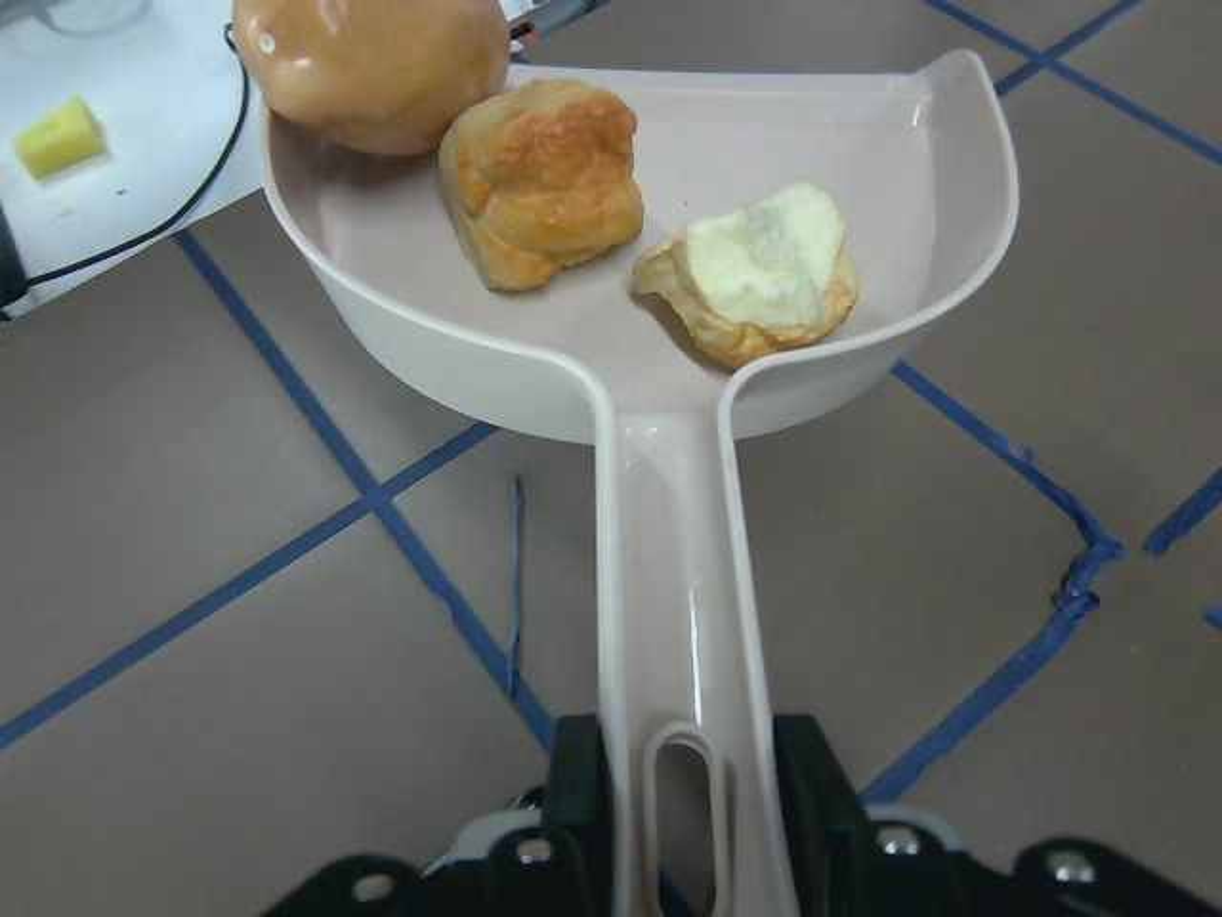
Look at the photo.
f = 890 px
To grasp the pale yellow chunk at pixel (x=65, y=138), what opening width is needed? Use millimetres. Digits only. 58
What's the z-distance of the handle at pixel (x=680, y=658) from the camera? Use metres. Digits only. 0.155
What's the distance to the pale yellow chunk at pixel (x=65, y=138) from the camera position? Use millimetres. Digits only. 632
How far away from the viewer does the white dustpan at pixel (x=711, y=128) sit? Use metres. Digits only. 0.266
